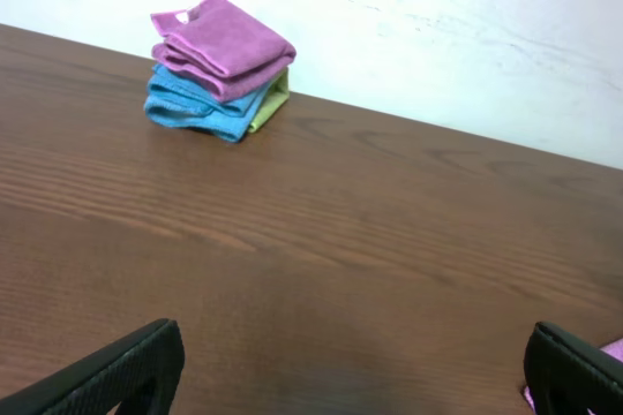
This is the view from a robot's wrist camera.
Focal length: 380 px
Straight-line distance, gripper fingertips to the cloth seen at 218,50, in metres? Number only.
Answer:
0.405
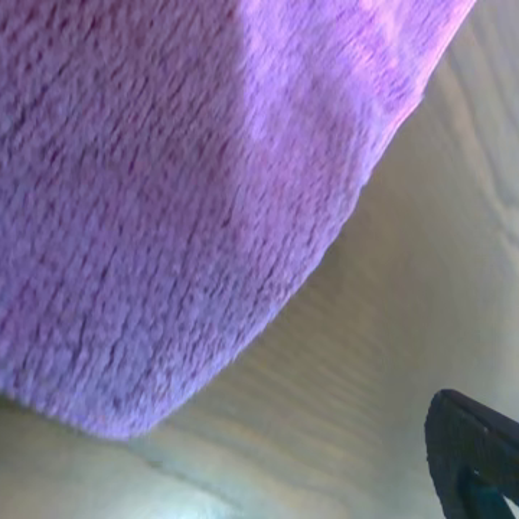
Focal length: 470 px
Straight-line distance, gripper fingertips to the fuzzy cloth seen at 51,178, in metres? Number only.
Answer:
0.058
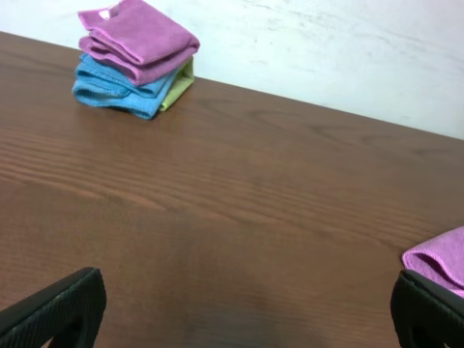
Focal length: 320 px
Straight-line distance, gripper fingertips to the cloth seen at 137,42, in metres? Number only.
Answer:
0.404
